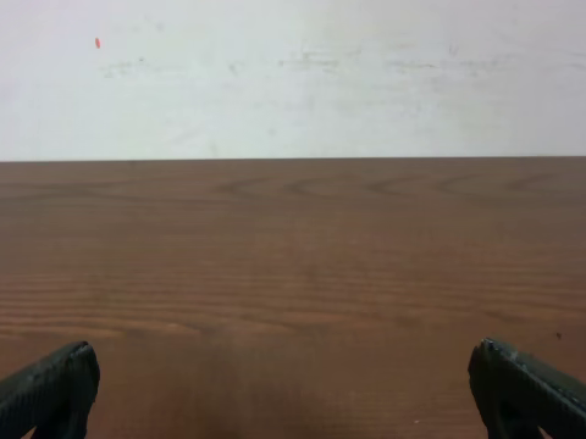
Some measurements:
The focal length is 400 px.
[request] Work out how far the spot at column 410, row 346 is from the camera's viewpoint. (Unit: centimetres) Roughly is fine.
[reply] 31 centimetres from the camera.
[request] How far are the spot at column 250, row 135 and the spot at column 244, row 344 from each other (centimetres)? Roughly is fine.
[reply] Just about 35 centimetres.
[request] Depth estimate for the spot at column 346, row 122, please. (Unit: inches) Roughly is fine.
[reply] The spot at column 346, row 122 sits about 23 inches away.
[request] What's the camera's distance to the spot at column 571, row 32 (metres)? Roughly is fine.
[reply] 0.54 metres from the camera.
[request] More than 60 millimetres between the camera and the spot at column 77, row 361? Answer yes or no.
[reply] Yes.
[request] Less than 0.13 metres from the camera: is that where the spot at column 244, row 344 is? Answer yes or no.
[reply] No.
